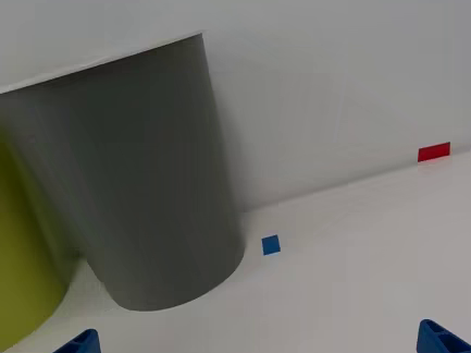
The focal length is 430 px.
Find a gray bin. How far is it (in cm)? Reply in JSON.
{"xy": [140, 170], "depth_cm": 34.8}
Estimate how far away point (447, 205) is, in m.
0.456
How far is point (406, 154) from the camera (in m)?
0.563
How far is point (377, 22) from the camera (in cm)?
48.4
